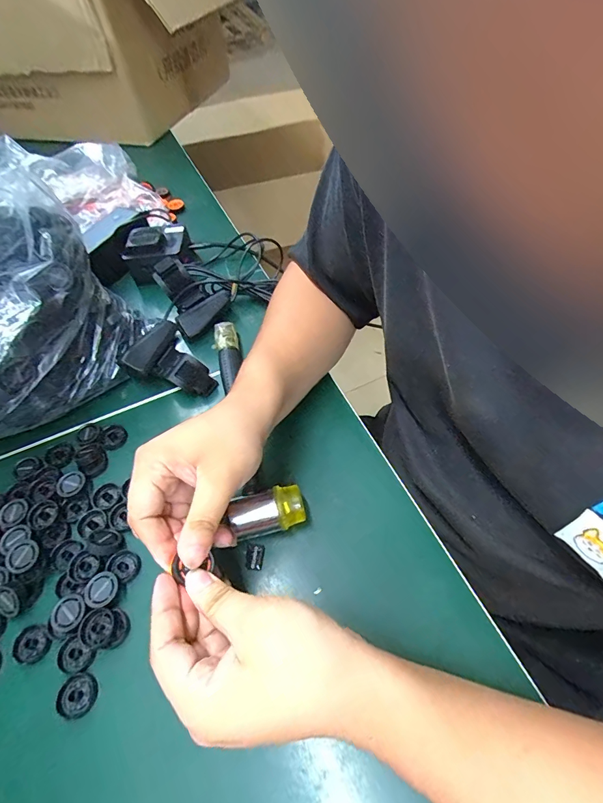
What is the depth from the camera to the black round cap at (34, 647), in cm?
28.7
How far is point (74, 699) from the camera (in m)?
0.26
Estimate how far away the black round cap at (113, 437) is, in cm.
39.1
